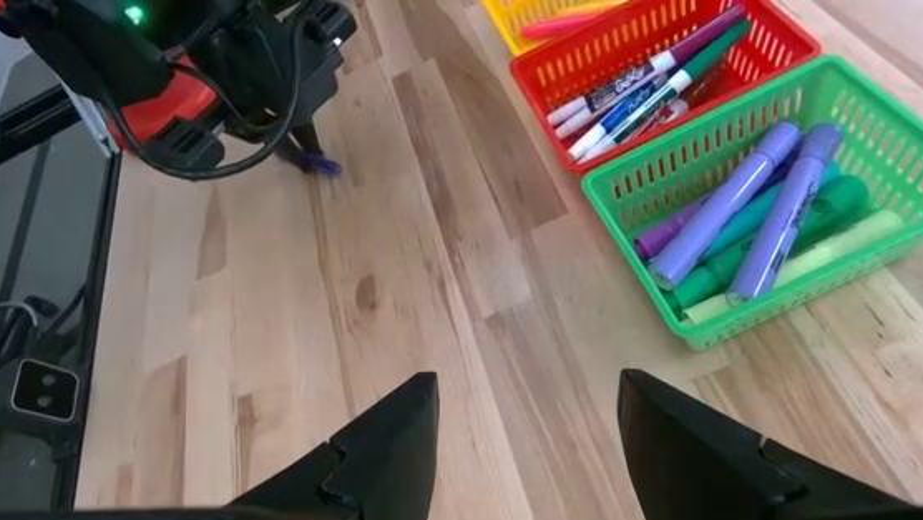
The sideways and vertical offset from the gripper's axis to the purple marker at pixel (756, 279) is 12.4 centimetres to the right and 2.8 centimetres down.
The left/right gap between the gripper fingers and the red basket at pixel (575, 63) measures 5.3 centimetres to the right.
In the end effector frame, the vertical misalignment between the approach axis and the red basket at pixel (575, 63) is 7.7 centimetres up.
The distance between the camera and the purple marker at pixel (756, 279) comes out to 26.3 centimetres.
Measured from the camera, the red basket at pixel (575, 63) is 37.4 centimetres away.
